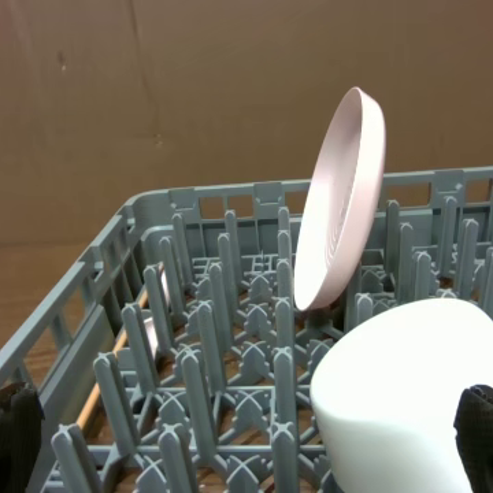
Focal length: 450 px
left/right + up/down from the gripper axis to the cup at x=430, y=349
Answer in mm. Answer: right by 85 and down by 60
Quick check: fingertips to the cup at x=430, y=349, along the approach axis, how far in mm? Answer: 97
